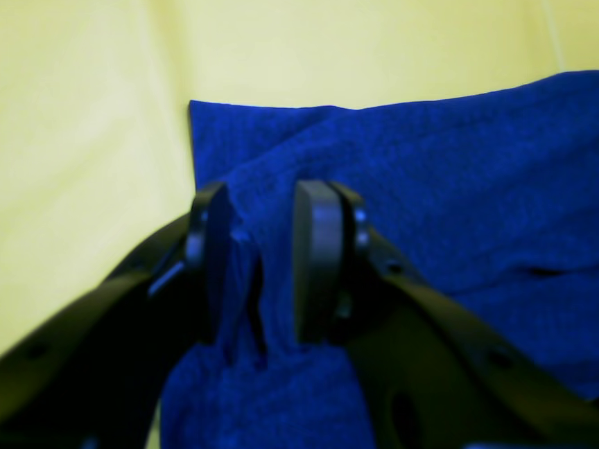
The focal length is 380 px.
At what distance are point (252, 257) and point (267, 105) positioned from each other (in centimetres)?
8.3

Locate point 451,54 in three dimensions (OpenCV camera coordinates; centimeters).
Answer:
(9.5, -10.7, 24.4)

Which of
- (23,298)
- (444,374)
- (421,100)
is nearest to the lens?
(444,374)

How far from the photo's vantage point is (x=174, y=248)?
0.09 meters

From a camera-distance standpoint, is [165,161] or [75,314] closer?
[75,314]

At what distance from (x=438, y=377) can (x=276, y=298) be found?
5.25 inches

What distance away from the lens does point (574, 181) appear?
260 mm

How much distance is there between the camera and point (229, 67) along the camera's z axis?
202mm

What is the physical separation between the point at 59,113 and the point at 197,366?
0.14 metres

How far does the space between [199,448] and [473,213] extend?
0.658ft

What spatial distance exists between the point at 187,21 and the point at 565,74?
0.813ft

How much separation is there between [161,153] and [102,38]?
0.07 meters

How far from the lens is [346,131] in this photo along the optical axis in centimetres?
21.5

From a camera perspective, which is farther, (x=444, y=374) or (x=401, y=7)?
(x=401, y=7)

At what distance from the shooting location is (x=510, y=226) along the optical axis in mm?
241

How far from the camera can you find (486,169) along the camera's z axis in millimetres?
240

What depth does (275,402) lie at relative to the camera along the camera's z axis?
19.2 cm

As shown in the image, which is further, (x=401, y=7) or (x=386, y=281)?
(x=401, y=7)

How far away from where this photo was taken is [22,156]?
0.17 m

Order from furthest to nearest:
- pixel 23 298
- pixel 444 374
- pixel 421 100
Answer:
pixel 421 100 → pixel 23 298 → pixel 444 374

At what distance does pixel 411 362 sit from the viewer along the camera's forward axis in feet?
0.24

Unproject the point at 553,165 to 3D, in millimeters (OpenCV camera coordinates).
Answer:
(164, -38, 254)

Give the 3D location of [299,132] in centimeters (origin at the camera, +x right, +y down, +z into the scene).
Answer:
(0.0, -5.0, 20.8)
